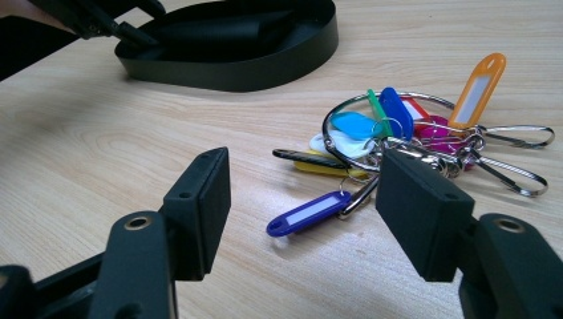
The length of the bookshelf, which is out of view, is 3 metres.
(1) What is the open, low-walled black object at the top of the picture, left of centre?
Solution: It is a black tray with a raised rim.
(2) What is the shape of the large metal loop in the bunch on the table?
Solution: The large metal loop is ring-shaped.
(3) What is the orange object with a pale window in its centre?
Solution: It is a key tag.
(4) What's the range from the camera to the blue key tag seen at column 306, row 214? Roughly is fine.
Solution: Close to 148 mm.
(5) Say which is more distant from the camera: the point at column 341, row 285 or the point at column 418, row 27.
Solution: The point at column 418, row 27 is the farther one.
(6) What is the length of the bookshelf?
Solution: The bookshelf is 3 metres long.
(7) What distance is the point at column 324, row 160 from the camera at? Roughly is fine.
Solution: About 167 mm.
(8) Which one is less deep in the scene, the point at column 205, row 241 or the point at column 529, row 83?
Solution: The point at column 205, row 241 is nearer the lens.
